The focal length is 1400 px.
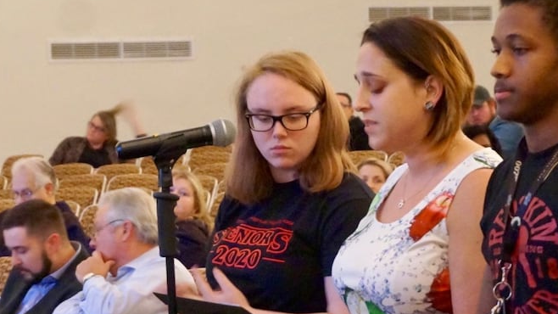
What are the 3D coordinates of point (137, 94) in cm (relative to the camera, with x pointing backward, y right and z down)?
(-1413, -141, -62)

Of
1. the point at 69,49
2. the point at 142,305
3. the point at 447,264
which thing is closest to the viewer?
the point at 447,264

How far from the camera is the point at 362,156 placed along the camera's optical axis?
8154 millimetres

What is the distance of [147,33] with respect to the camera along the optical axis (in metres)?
14.1

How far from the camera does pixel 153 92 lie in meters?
14.2

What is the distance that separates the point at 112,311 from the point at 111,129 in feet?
22.2

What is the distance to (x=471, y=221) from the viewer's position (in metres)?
2.01

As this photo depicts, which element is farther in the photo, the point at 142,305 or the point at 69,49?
the point at 69,49

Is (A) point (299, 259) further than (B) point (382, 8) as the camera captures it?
No

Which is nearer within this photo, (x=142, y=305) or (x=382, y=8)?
(x=142, y=305)

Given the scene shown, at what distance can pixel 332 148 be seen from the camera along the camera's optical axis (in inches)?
95.5

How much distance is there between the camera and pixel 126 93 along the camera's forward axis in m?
14.1

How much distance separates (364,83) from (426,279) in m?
0.33

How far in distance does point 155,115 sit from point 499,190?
40.5 ft

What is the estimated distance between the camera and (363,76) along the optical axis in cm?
218

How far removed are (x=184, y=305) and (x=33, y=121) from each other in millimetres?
12141

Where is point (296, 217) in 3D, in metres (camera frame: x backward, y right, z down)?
(-2.39, 0.03, 0.10)

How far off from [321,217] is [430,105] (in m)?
0.32

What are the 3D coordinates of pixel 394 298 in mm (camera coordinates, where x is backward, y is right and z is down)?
(-2092, 174, 212)

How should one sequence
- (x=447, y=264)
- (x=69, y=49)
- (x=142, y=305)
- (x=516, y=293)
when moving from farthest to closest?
(x=69, y=49), (x=142, y=305), (x=447, y=264), (x=516, y=293)

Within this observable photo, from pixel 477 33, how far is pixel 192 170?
5.65m

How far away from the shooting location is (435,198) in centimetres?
211

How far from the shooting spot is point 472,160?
7.02 feet
